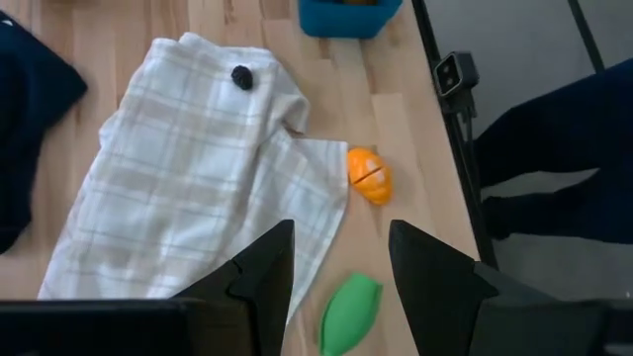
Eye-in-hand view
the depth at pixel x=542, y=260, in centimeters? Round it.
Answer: about 134 centimeters
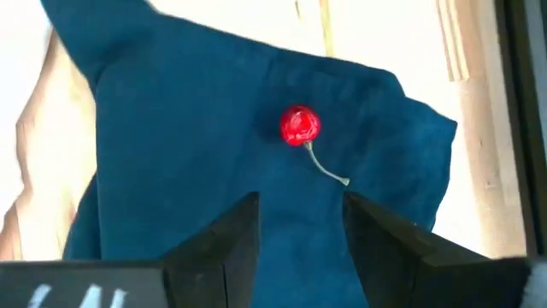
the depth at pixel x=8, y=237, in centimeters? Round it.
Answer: about 19 centimeters
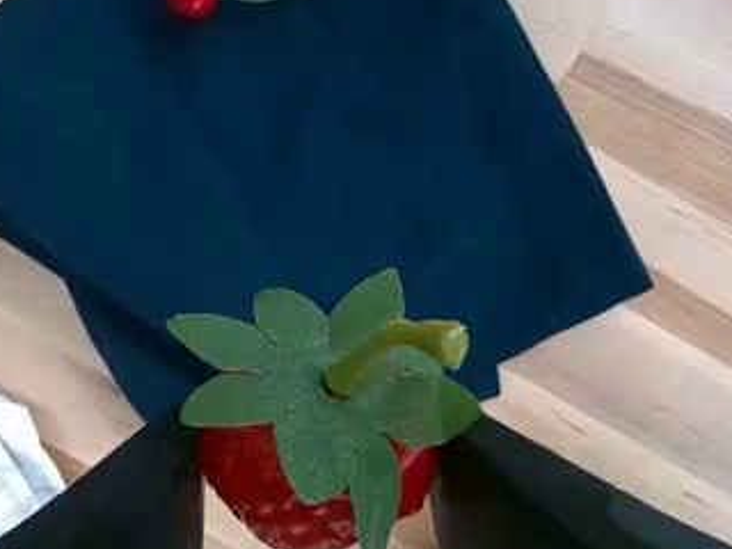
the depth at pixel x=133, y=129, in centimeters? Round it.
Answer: about 27 centimeters
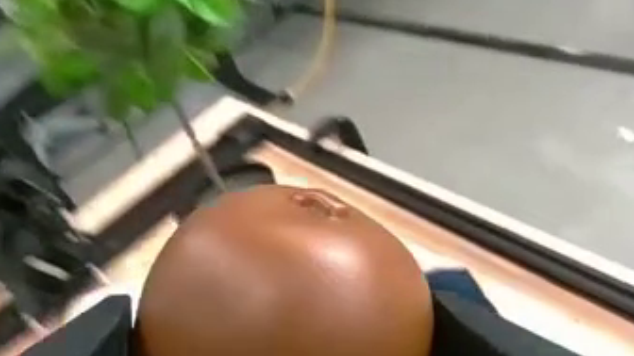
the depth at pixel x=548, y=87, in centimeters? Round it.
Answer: about 213 centimeters
